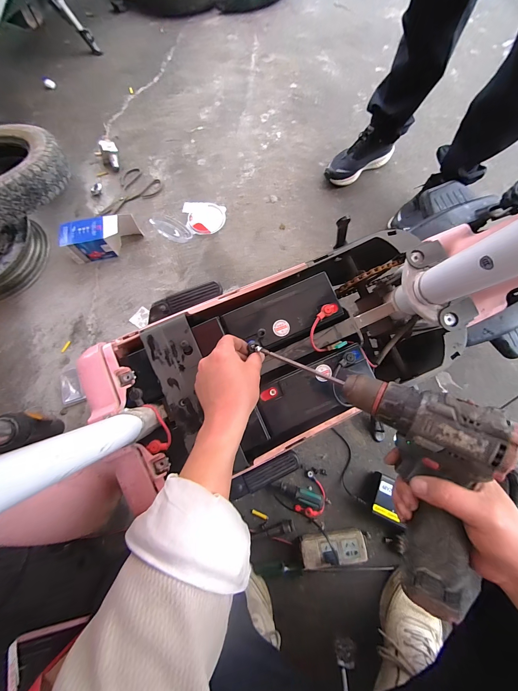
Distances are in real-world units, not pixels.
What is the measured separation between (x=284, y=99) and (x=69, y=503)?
1388mm

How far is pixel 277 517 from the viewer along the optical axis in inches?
22.53

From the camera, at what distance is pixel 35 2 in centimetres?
103.6

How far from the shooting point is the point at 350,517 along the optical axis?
567 millimetres

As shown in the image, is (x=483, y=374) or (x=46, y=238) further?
(x=46, y=238)

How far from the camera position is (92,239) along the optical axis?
2.365 feet

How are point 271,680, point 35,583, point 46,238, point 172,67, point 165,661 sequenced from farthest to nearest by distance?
point 172,67 > point 46,238 > point 35,583 > point 271,680 > point 165,661

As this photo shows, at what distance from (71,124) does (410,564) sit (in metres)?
1.517

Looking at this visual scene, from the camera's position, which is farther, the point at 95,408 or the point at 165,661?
the point at 95,408

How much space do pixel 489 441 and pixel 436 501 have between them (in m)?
0.071

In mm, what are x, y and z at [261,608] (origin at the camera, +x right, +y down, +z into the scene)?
(5, 491, 494)

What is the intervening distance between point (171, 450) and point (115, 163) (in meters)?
1.014

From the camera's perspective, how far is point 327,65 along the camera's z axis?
1.093 m

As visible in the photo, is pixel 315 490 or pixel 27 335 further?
pixel 27 335

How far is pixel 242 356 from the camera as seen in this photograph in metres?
0.376

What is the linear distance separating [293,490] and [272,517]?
76 millimetres

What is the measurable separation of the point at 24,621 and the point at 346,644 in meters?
0.587

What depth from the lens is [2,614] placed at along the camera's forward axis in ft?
1.534

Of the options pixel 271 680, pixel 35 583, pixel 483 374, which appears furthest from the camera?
pixel 483 374

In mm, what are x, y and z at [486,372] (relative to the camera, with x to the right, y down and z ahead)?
(571, 68, 663)

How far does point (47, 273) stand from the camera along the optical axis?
780 millimetres

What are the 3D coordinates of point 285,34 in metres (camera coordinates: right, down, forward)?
(0.119, -1.374, 1.167)

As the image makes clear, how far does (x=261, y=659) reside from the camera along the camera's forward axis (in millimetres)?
318
